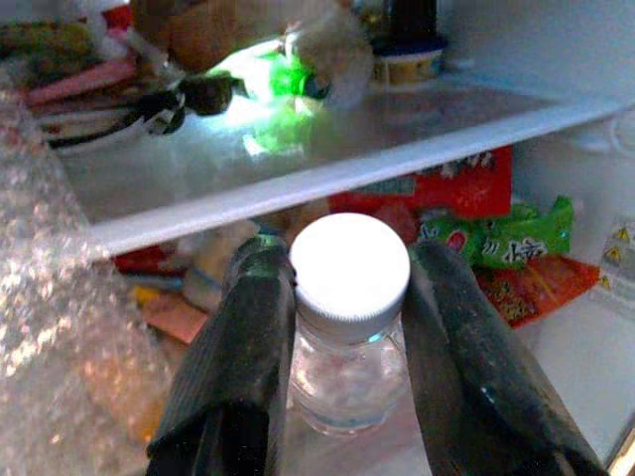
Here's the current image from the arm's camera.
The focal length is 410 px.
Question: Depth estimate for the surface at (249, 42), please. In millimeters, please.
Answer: Its depth is about 466 millimeters.

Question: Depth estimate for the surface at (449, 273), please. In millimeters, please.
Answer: Its depth is about 80 millimeters.

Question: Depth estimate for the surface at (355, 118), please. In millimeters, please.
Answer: Its depth is about 431 millimeters.

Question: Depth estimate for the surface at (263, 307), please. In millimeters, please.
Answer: Its depth is about 70 millimeters.

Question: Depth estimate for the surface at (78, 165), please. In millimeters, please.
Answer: Its depth is about 385 millimeters.

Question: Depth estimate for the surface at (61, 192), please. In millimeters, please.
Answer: Its depth is about 198 millimeters.

